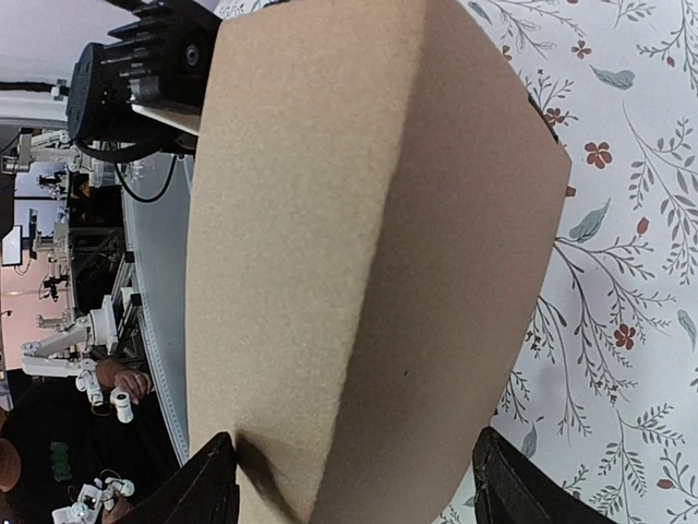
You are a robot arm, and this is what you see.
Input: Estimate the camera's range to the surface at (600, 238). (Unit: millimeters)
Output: 178 millimeters
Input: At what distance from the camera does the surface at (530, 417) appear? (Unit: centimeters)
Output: 21 centimeters
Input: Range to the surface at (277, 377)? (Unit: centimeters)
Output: 7 centimeters
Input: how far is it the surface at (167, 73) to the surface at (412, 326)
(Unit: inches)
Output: 4 inches
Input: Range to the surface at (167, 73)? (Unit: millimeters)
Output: 91 millimeters
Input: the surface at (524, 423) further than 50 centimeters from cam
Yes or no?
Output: no
